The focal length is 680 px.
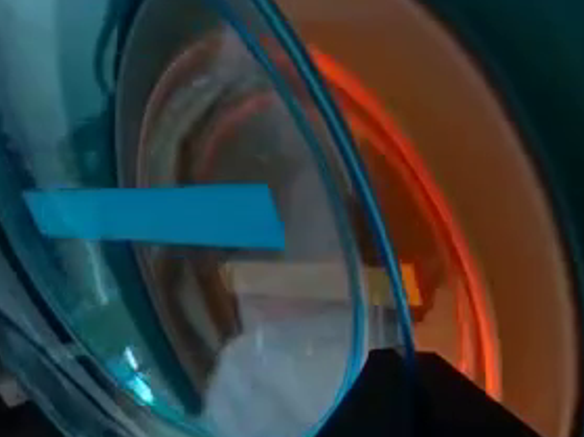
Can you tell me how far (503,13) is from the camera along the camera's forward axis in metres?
0.125

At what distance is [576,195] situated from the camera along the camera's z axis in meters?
0.126

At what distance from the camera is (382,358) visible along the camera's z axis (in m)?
0.098

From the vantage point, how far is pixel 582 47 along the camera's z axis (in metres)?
0.118

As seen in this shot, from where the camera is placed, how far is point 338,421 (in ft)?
0.253

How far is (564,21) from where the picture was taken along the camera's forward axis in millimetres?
119

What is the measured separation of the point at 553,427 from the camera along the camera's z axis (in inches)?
5.58

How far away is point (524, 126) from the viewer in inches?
5.09
